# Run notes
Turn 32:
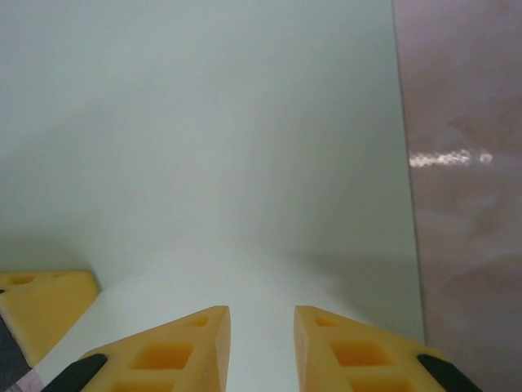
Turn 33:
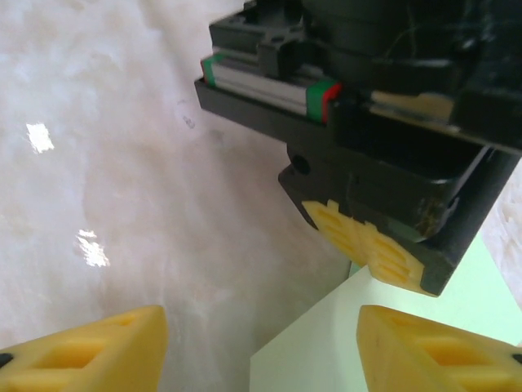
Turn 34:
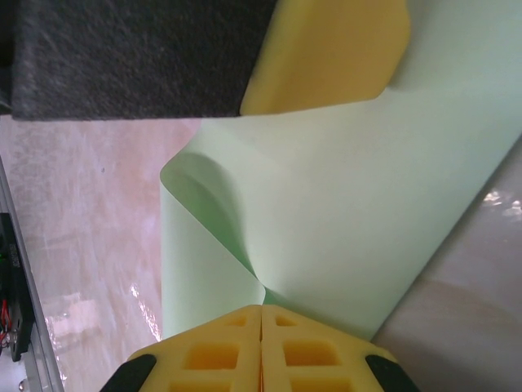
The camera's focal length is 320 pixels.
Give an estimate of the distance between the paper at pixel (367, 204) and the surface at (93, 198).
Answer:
189 millimeters
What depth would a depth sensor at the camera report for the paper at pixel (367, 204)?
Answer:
81 millimeters
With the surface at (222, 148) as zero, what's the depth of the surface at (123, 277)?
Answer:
58 millimeters
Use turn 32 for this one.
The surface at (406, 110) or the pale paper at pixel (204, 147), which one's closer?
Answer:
The surface at (406, 110)
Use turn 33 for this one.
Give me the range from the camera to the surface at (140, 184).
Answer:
124 millimeters
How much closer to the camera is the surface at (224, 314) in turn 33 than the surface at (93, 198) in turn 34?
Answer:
85 millimeters
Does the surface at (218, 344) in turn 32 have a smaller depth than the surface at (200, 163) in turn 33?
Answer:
Yes
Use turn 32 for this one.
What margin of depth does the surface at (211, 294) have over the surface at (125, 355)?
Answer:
79 millimeters
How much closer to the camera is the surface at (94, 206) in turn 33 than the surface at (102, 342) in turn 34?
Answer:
77 millimeters
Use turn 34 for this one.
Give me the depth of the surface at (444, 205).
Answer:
69 millimeters
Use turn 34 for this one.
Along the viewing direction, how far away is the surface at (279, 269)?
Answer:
98 millimeters
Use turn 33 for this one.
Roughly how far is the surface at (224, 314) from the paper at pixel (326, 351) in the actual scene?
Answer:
51 millimeters
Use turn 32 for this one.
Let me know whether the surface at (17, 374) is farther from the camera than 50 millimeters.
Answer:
Yes
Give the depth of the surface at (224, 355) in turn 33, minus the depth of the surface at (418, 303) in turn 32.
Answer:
34 millimeters
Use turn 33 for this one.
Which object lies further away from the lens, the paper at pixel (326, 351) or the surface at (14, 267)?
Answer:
The paper at pixel (326, 351)
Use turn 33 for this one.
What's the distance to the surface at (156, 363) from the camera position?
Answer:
86 millimeters
